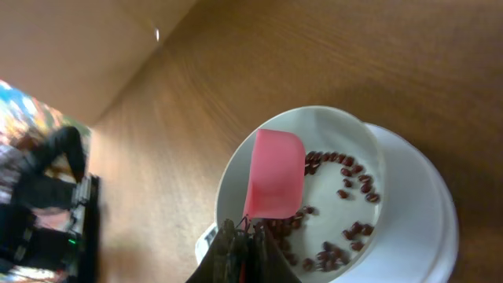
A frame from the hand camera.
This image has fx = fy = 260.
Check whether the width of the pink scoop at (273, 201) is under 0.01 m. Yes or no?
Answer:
No.
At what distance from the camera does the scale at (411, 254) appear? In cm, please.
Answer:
Roughly 14.6 cm.
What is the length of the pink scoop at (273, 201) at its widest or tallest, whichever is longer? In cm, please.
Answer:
Looks like 3.8 cm.
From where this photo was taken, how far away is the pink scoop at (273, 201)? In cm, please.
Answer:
It's 10.5 cm away.
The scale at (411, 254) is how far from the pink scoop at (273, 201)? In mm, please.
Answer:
Close to 101 mm.
